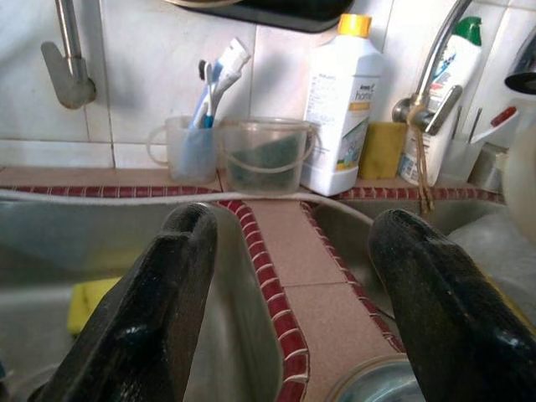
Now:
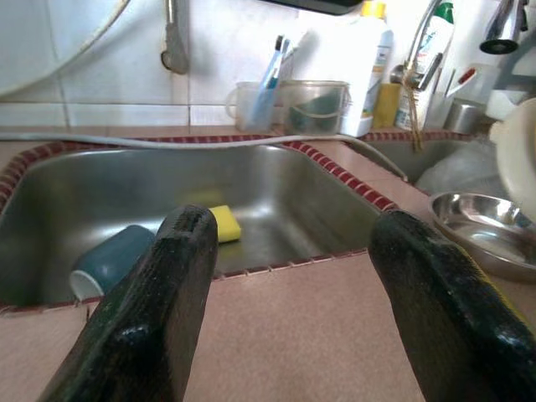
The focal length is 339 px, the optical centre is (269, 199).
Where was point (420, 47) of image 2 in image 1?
[434, 76]
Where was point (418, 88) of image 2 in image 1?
[426, 131]
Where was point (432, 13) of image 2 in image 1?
[450, 31]
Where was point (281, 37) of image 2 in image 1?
[204, 62]
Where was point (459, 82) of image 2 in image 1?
[492, 124]
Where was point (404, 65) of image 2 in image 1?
[411, 99]
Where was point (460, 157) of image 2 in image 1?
[487, 228]
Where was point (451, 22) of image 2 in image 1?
[478, 43]
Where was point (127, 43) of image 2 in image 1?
[19, 66]
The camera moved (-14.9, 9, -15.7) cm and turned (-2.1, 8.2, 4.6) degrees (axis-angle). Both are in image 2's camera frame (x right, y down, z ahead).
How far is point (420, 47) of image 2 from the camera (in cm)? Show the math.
In image 1: (434, 76)
Lens distortion: small
With the camera's turn undone = (434, 76) rotated by (2.1, -8.2, -4.6) degrees = (369, 58)
Disparity in x = 369 - 420 = -51 px
Pixels from centre = 369 - 269 = 100 px
Depth = (focal length * move right - pixels from centre * move ahead) / disparity = (339 * (-14.9) - 100 * (-15.7)) / (-51) = (-5051.1 - (-1570)) / (-51) = -3481.1 / (-51) = 68.3 cm
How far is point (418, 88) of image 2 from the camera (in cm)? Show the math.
In image 1: (426, 131)
Lens distortion: small
With the camera's turn undone = (426, 131) rotated by (2.1, -8.2, -4.6) degrees = (365, 112)
Disparity in x = 365 - 418 = -53 px
Pixels from centre = 365 - 269 = 96 px
Depth = (focal length * move right - pixels from centre * move ahead) / disparity = (339 * (-14.9) - 96 * (-15.7)) / (-53) = (-5051.1 - (-1507.2)) / (-53) = -3543.9 / (-53) = 66.9 cm
